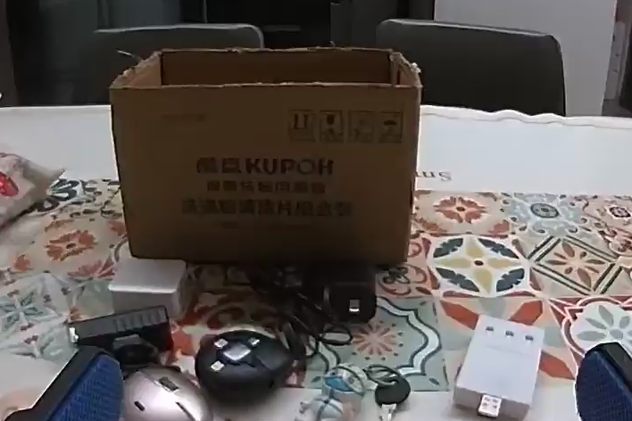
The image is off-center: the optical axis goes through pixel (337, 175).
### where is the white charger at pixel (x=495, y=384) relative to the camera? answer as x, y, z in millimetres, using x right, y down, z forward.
(88, 114, 304)

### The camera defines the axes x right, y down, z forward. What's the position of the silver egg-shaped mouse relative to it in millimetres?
(-94, 119, 262)

